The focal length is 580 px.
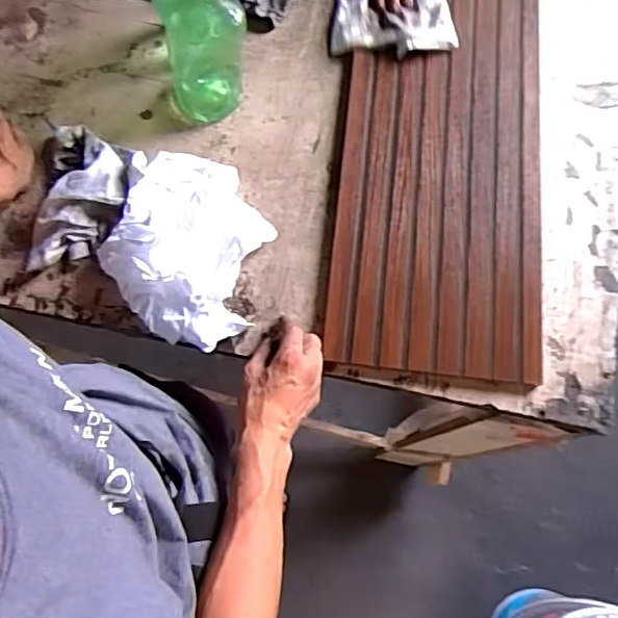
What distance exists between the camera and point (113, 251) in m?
0.645

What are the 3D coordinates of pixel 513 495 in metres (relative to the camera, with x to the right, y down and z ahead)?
(0.498, 0.455, 1.417)

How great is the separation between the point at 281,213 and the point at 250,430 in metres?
0.280

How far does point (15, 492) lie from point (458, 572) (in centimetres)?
135.9

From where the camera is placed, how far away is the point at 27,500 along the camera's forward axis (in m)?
0.246

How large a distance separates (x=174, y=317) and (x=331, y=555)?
995 mm

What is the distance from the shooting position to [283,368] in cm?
58.4

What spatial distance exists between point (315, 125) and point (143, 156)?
221mm

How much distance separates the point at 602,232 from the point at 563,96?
20.2cm

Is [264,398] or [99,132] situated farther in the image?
[99,132]

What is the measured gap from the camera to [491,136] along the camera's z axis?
2.402ft

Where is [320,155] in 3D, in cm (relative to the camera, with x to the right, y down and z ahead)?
(1.5, -19.4, 73.6)

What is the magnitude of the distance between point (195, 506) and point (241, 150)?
0.433 metres

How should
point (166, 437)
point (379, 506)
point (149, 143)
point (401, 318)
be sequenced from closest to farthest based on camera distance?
point (166, 437) < point (401, 318) < point (149, 143) < point (379, 506)

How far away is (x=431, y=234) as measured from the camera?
69.4 centimetres

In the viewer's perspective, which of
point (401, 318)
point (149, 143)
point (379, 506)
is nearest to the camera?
point (401, 318)

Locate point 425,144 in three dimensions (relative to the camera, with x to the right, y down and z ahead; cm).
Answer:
(14.5, -20.7, 72.9)

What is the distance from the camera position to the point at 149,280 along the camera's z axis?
0.641 m

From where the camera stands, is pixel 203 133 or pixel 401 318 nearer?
pixel 401 318

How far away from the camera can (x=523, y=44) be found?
774 mm

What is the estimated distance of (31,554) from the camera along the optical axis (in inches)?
9.12

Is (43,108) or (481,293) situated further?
(43,108)

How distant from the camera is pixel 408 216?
0.701 m
